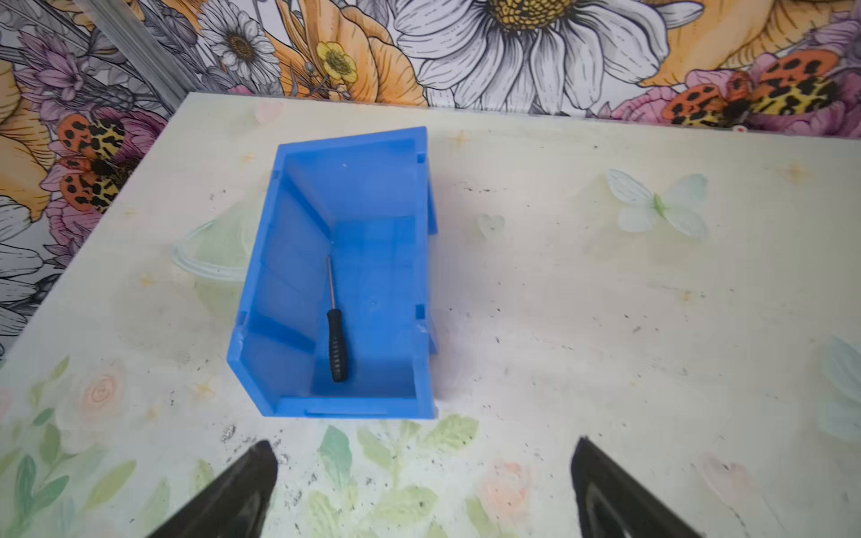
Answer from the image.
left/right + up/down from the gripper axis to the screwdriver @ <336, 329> left by 8.9 centimeters and down by 10.1 centimeters
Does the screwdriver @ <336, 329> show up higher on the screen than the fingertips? yes
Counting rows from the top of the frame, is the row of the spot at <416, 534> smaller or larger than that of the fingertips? larger
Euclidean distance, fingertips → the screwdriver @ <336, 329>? 24.7 centimeters
